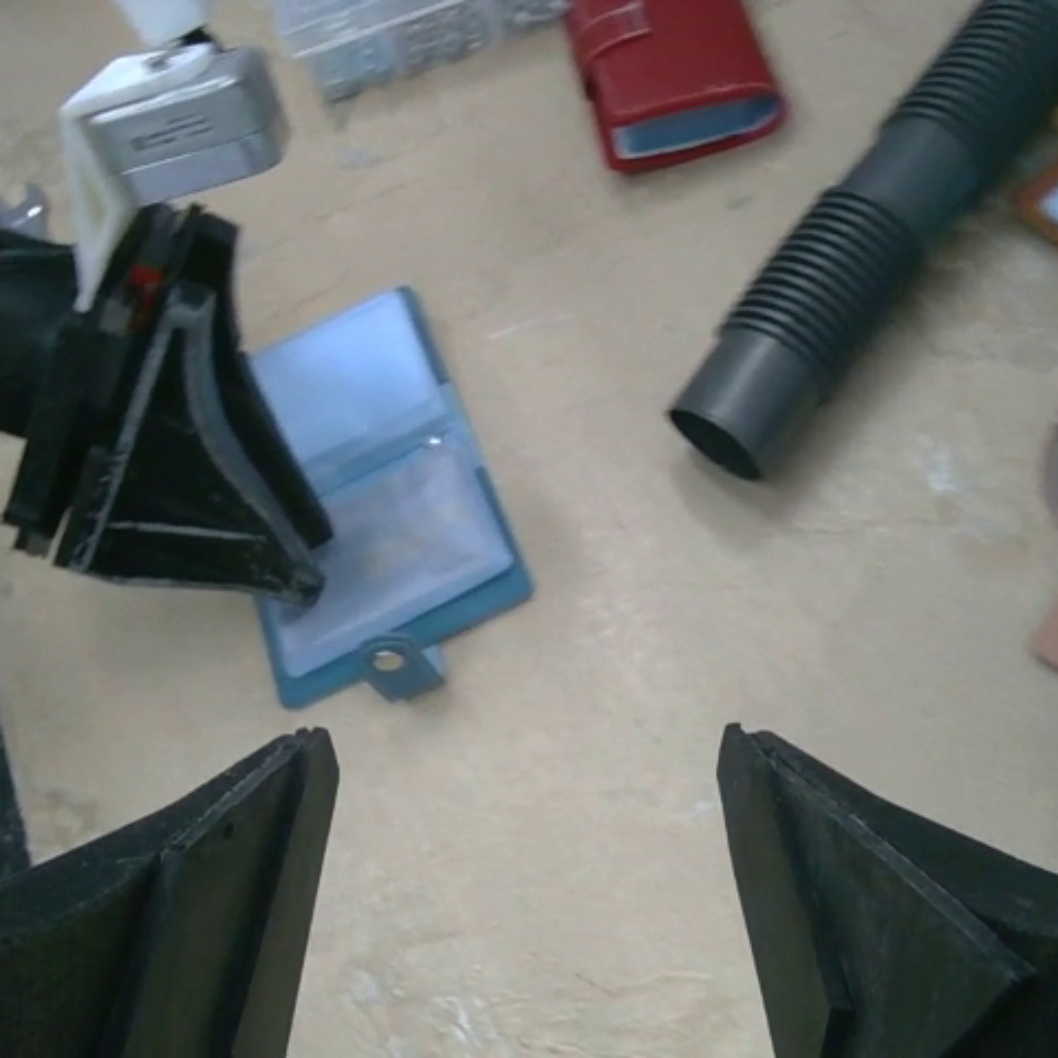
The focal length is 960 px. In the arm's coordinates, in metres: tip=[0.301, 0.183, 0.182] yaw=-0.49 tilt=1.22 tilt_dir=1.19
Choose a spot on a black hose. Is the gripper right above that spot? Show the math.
Black hose: at (812, 309)
Where the gripper would land: (677, 899)
Gap right in the picture ≈ 0.063 m
Gap up in the picture ≈ 0.174 m
Picture right, in the arm's axes = (cos(yaw), sin(yaw)) = (cos(-0.49), sin(-0.49)) = (0.882, -0.471)
Picture up, in the arm's axes = (-sin(yaw), cos(yaw)) = (0.471, 0.882)
Move = gap right × picture right + gap up × picture up = 0.063 × (0.882, -0.471) + 0.174 × (0.471, 0.882) = (0.138, 0.124) m
Goal = tip + move = (0.301, 0.183) + (0.138, 0.124) = (0.439, 0.307) m
Length of the move = √(0.138² + 0.124²) = 0.186 m
Lined up (within 0.02 m)? 0.186 ≥ 0.02, so no
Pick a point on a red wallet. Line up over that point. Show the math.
Red wallet: at (668, 54)
Where the gripper would land: (677, 899)
Gap right in the picture ≈ 0.027 m
Gap up in the picture ≈ 0.318 m
Picture right, in the arm's axes = (cos(yaw), sin(yaw)) = (cos(-0.49), sin(-0.49)) = (0.882, -0.471)
Picture up, in the arm's axes = (-sin(yaw), cos(yaw)) = (0.471, 0.882)
Move = gap right × picture right + gap up × picture up = 0.027 × (0.882, -0.471) + 0.318 × (0.471, 0.882) = (0.174, 0.268) m
Goal = tip + move = (0.301, 0.183) + (0.174, 0.268) = (0.475, 0.451) m
Length of the move = √(0.174² + 0.268²) = 0.320 m
Lined up before the move (within 0.02 m)? 0.320 ≥ 0.02, so no
